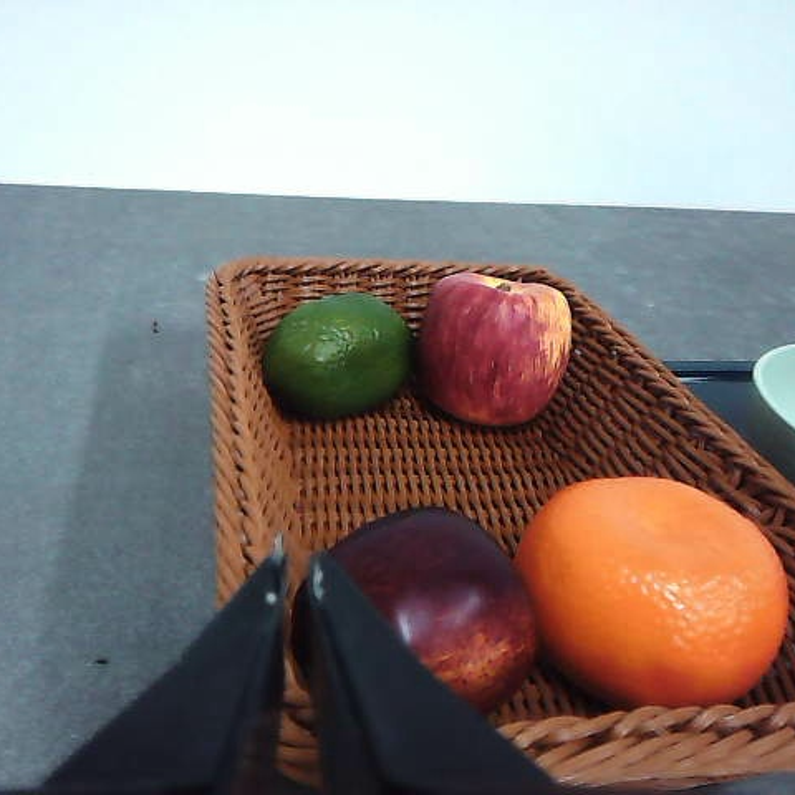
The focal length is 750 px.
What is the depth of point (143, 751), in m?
0.073
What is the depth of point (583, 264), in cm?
62.4
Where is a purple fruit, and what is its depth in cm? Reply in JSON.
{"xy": [436, 603], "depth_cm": 19.8}
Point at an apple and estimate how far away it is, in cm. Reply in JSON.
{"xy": [496, 348], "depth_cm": 33.6}
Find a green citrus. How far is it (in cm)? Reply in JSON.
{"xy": [337, 355], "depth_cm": 33.9}
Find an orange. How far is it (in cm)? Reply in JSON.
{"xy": [651, 590], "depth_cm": 21.0}
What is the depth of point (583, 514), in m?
0.237
